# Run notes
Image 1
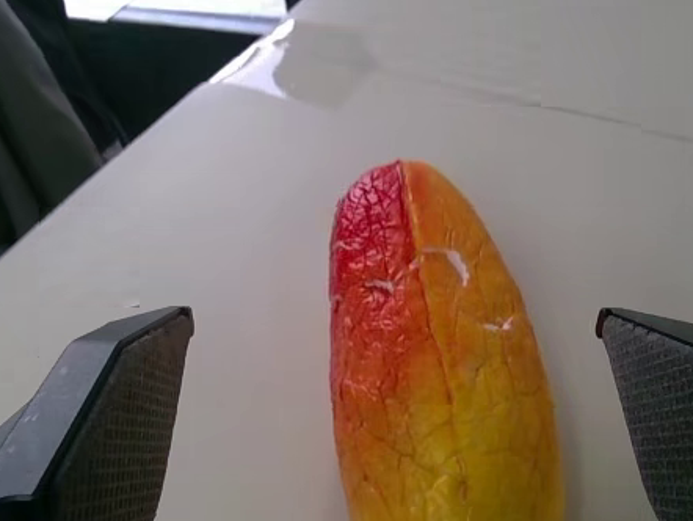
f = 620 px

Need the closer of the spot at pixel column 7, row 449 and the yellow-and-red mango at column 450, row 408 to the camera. The spot at pixel column 7, row 449.
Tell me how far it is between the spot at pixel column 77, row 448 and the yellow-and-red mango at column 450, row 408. About 7.4 cm.
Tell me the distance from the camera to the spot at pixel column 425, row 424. About 11.9 cm.
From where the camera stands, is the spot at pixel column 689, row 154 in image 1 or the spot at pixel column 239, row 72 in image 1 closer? The spot at pixel column 689, row 154 in image 1.
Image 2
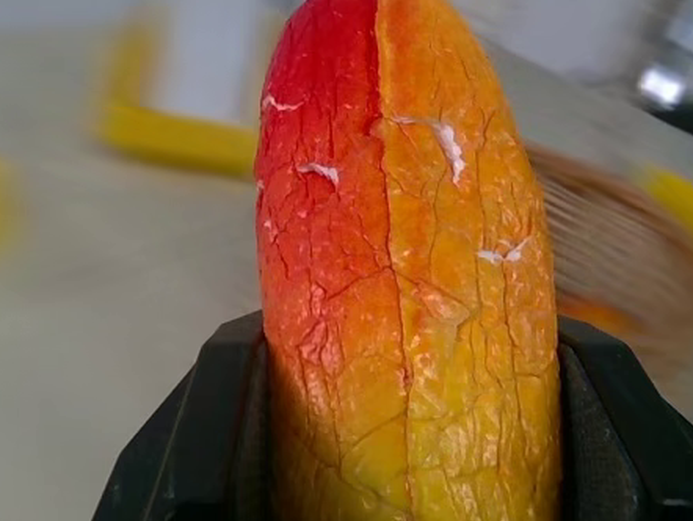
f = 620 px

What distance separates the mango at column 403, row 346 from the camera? About 6.5 cm.
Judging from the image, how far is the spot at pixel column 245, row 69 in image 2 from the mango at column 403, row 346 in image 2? About 44.3 cm.
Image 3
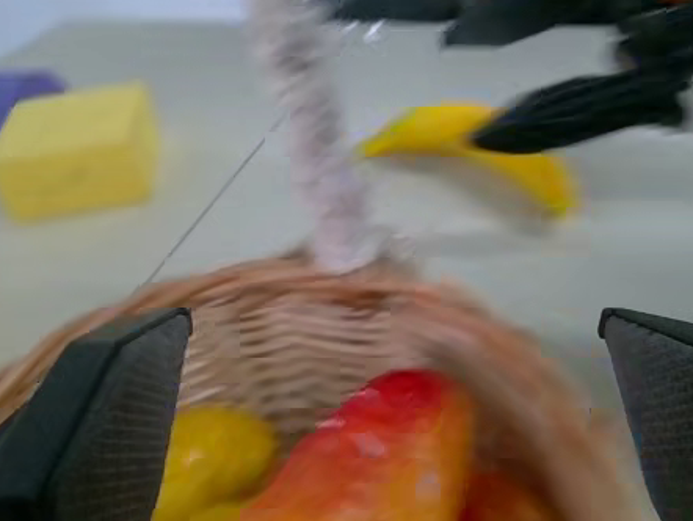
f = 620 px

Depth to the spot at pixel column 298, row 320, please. About 21.8 cm.
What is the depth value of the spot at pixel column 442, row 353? About 19.1 cm.
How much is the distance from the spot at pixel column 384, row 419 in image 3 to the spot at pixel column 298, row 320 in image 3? About 6.2 cm.
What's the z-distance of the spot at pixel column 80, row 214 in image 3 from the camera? About 44.5 cm.
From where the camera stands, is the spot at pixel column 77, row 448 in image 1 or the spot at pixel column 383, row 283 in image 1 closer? The spot at pixel column 77, row 448 in image 1.
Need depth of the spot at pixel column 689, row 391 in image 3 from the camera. About 7.8 cm.
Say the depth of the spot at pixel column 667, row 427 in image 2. About 6.4 cm.
